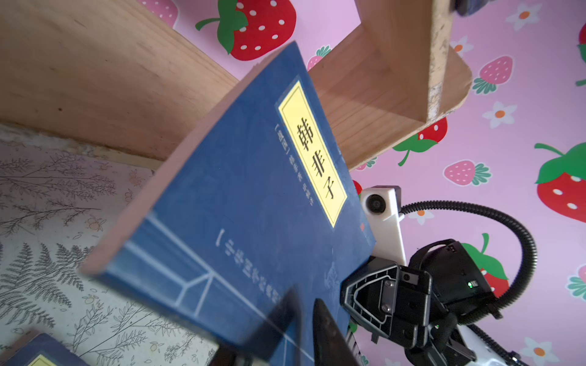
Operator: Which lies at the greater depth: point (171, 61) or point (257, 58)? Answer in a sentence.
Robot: In terms of distance to the camera, between point (171, 61) and point (257, 58) the larger belongs to point (257, 58).
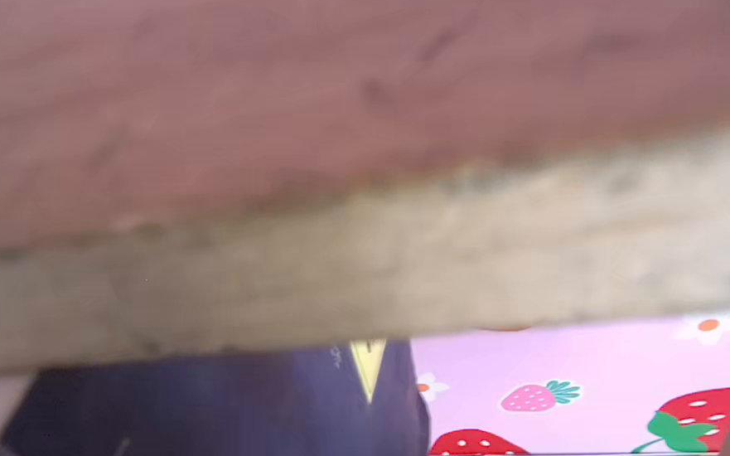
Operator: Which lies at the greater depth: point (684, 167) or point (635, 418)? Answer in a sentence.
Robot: In terms of distance to the camera, between point (684, 167) and point (635, 418) the larger belongs to point (635, 418).
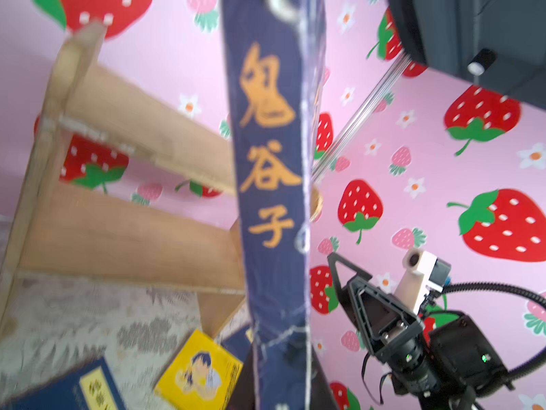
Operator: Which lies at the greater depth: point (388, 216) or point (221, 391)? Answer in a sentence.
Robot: In terms of distance to the camera, between point (388, 216) and point (221, 391) the larger belongs to point (388, 216).
